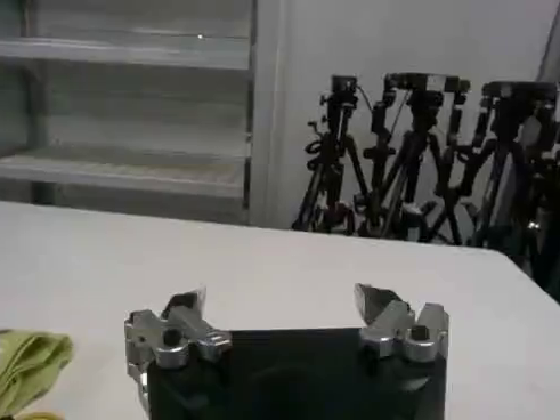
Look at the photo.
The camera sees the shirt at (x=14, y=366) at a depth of 31 centimetres.
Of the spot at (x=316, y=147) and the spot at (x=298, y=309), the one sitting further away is the spot at (x=316, y=147).
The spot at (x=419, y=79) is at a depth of 114 centimetres.
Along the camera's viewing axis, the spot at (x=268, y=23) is 137 centimetres out.
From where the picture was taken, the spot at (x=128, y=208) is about 155 centimetres away.
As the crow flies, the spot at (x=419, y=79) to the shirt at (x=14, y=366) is 118 centimetres.
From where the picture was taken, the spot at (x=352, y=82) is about 105 centimetres away.
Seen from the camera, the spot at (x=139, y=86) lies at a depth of 142 centimetres.
